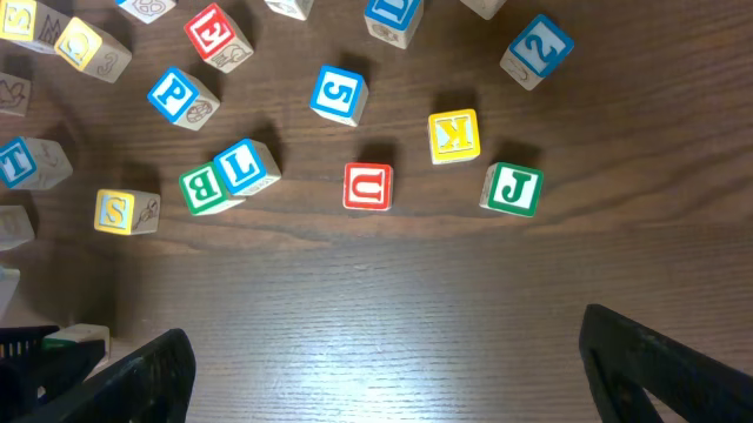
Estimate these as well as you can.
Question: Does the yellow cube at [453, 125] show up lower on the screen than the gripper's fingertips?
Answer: No.

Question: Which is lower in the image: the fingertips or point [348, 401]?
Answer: In the image, point [348, 401] appears lower than the fingertips.

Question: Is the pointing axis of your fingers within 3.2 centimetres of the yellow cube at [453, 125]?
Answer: No

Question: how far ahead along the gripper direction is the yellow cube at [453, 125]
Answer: Something like 6.8 inches.

